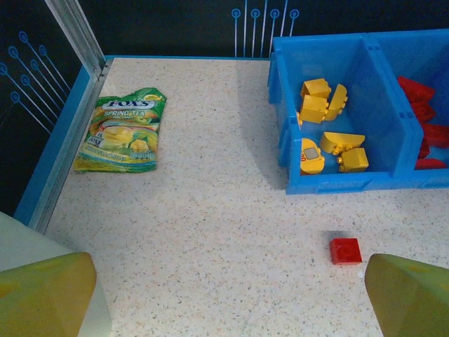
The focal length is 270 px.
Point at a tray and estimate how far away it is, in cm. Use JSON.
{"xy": [337, 184], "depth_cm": 37.7}
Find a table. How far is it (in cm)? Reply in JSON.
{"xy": [210, 210], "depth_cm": 41.4}
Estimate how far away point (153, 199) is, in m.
0.426
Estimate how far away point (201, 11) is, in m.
0.521
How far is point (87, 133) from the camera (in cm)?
49.5
